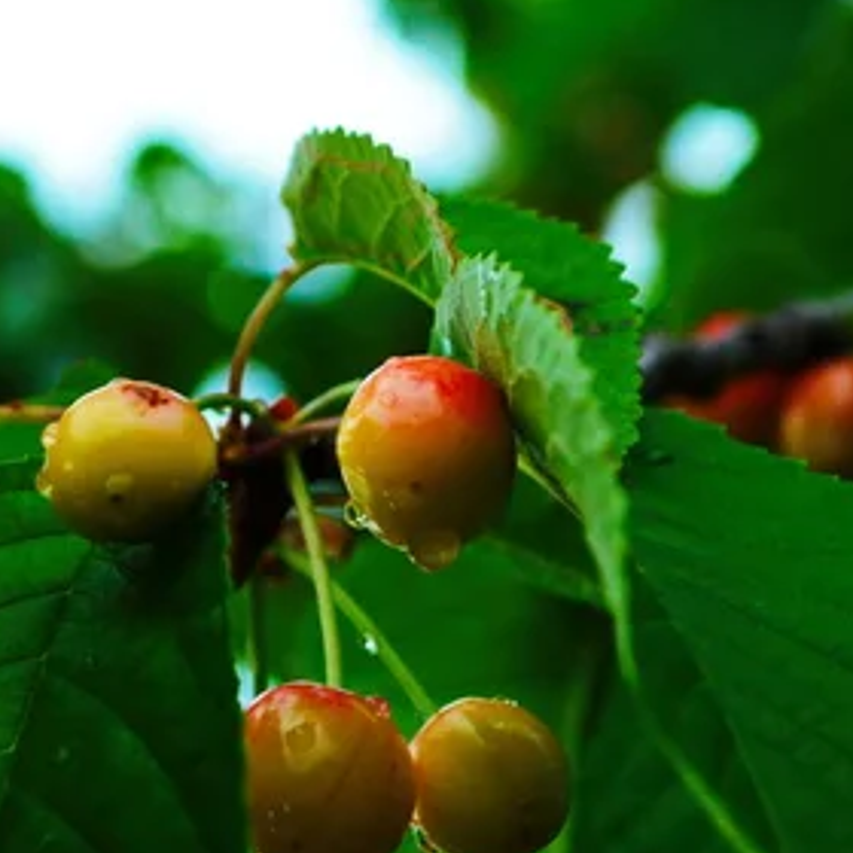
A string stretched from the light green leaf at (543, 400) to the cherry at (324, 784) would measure 46 millimeters.
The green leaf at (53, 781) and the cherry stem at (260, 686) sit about 45 millimeters from each other.
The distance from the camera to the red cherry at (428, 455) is 251 millimeters.
